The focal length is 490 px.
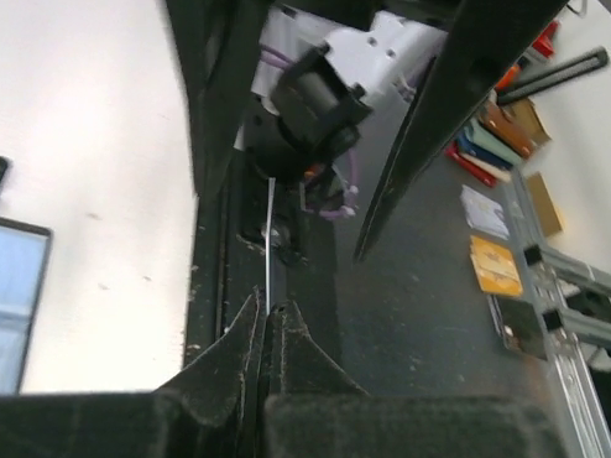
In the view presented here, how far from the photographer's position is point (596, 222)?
7.835 ft

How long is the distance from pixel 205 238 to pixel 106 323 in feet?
0.404

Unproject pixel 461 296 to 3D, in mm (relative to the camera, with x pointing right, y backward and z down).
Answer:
(203, -628, 88)

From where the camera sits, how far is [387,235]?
1.970 ft

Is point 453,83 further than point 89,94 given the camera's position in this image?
No

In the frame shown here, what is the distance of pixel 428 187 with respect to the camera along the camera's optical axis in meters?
0.713

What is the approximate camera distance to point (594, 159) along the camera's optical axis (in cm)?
250.0

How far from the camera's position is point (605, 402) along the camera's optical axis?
0.901 m

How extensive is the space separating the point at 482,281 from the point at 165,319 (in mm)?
457

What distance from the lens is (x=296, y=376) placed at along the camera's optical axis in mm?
84

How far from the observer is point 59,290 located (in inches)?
13.74

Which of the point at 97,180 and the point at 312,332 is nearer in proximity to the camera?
the point at 97,180

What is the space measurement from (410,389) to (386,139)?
1.189 ft

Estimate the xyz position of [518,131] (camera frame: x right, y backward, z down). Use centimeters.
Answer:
(35.1, -80.5, -15.9)

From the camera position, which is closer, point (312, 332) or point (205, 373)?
point (205, 373)

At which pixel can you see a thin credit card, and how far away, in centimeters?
(269, 239), 48.1 centimeters

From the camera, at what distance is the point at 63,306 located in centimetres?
34.5

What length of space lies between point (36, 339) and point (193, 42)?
0.272 m
